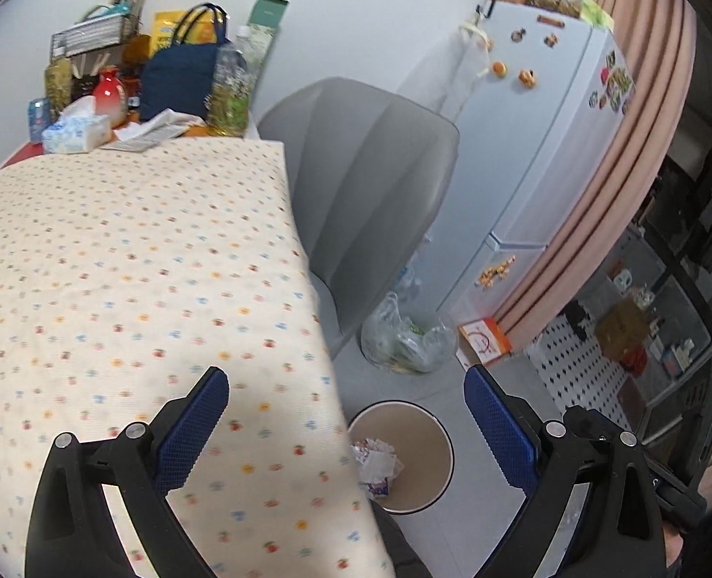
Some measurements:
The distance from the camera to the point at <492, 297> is 1.222 metres.
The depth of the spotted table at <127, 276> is 0.216 metres.
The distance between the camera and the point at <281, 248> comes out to 0.312 metres.
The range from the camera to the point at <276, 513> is 0.141 metres.
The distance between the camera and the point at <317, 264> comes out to 0.739 metres.
